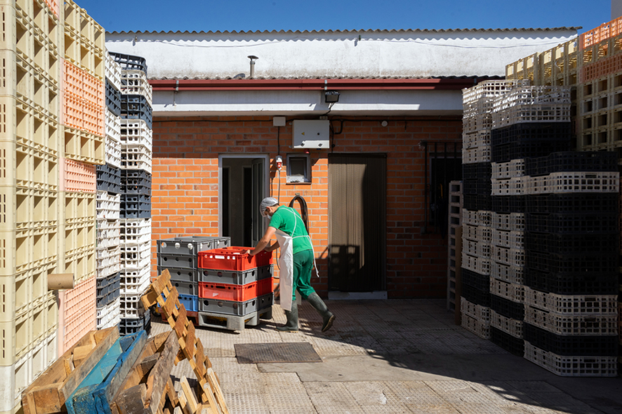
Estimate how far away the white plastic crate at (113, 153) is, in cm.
553.5
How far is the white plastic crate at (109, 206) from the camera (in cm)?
541.8
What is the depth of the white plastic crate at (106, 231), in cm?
545.5
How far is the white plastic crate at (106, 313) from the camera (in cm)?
543.0
